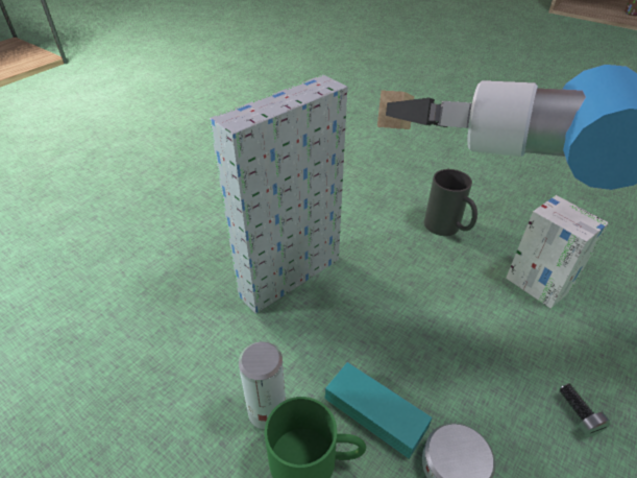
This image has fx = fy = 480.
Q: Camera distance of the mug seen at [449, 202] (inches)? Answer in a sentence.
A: That's 34.4 in.
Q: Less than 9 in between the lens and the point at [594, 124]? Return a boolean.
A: False
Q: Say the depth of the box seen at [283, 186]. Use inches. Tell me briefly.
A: Close to 26.2 in.
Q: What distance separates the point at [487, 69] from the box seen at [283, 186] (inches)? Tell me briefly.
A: About 43.6 in.
